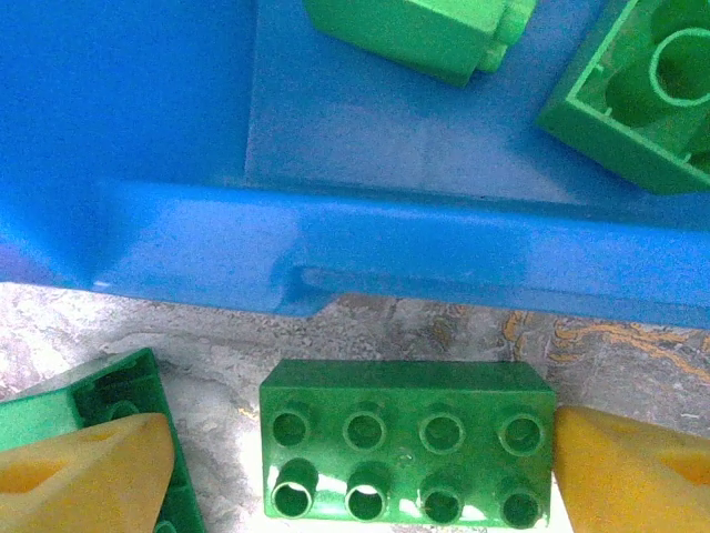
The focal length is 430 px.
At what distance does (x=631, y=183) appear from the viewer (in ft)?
0.328

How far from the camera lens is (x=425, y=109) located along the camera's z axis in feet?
0.336

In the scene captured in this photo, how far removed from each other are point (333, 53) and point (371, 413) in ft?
0.270

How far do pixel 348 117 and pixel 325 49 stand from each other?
1.7cm

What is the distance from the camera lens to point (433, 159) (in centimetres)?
10.4

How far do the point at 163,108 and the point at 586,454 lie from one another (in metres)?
0.095

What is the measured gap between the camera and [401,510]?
9.5 centimetres

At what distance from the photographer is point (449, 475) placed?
0.303 feet

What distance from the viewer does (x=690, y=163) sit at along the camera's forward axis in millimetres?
87

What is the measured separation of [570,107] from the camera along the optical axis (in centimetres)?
7.9

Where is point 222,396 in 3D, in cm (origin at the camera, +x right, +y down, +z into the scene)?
(-3.6, 3.5, 11.7)

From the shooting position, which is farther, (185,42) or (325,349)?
(325,349)

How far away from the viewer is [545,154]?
10.0 centimetres

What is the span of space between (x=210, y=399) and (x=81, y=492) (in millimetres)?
52

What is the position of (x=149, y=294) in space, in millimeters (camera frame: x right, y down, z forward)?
(-27, 4, 57)

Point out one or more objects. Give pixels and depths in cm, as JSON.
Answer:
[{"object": "brick", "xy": [405, 439], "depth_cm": 9.3}]

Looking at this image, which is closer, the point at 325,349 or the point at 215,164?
the point at 215,164

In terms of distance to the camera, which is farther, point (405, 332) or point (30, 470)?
point (405, 332)
